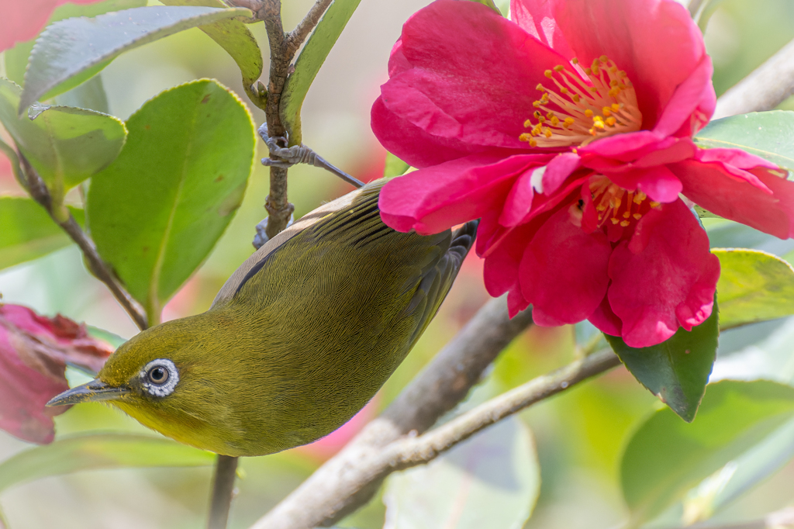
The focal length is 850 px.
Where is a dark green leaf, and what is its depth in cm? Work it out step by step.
Location: (171, 189)
Edge pixels: (129, 289), (219, 84)
Size in the image = √((219 - 129)² + (289 - 84)²) = 224 px
Real size ≈ 4.7 cm
Depth = focal length · real size / size in the image = 850 · 4.7 / 224 = 17.8 cm
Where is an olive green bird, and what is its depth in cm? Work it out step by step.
Location: (289, 336)
Edge pixels: (51, 402), (473, 231)
Size in the image = √((473 - 51)² + (402 - 231)²) = 455 px
Real size ≈ 9.6 cm
Depth = focal length · real size / size in the image = 850 · 9.6 / 455 = 17.9 cm
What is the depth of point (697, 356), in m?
0.137
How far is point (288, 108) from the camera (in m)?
0.145
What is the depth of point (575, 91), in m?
0.135
